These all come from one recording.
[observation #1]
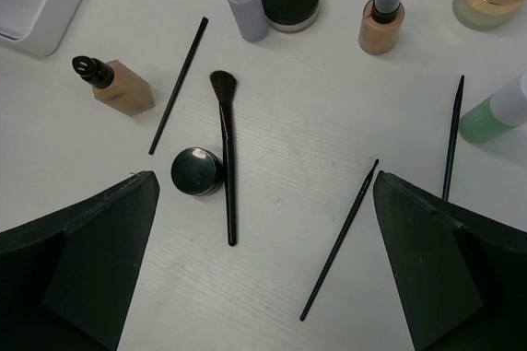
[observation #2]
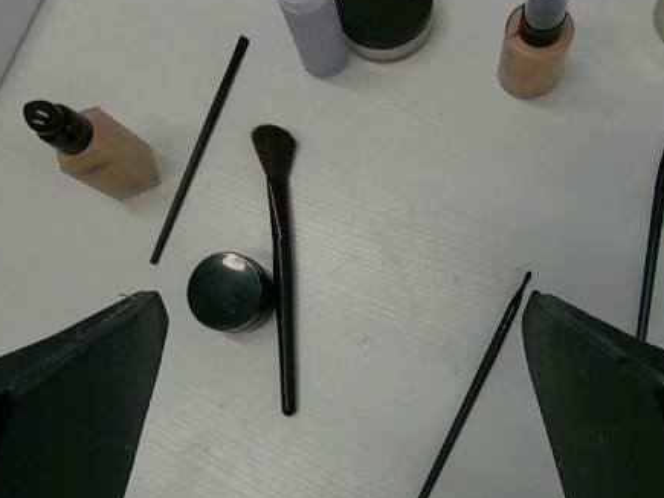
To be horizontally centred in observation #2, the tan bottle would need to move right.
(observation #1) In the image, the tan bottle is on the left.
